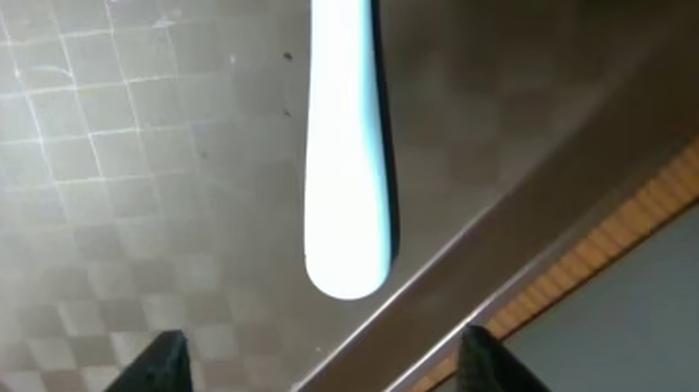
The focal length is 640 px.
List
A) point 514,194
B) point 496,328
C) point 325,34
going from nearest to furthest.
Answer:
point 325,34
point 514,194
point 496,328

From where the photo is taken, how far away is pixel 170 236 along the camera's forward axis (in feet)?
0.557

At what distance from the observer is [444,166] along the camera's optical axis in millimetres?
160

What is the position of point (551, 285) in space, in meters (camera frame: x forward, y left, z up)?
(0.180, -0.056, -0.025)

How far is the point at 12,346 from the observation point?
18.8 cm

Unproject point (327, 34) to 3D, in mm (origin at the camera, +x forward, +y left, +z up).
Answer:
(143, 5, 37)

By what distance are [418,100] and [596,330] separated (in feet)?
0.255

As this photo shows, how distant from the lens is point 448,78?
0.490 feet

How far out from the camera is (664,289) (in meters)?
0.163

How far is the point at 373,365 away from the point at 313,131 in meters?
0.071

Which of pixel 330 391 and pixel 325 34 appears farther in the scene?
pixel 330 391

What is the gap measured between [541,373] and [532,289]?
0.022 m

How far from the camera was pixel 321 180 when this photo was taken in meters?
0.161

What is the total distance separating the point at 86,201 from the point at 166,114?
0.034 m

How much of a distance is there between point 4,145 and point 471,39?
0.118 meters

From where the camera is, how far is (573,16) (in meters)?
0.142

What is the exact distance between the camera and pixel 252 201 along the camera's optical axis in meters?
0.165

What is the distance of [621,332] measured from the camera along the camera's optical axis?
16.5 centimetres

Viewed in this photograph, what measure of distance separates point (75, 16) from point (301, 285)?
0.297 ft

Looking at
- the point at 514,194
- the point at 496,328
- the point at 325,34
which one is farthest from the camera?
the point at 496,328

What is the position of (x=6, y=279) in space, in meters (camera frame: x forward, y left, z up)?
(0.176, 0.096, -0.023)

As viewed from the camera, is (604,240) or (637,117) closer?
(637,117)

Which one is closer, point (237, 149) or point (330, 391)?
point (237, 149)
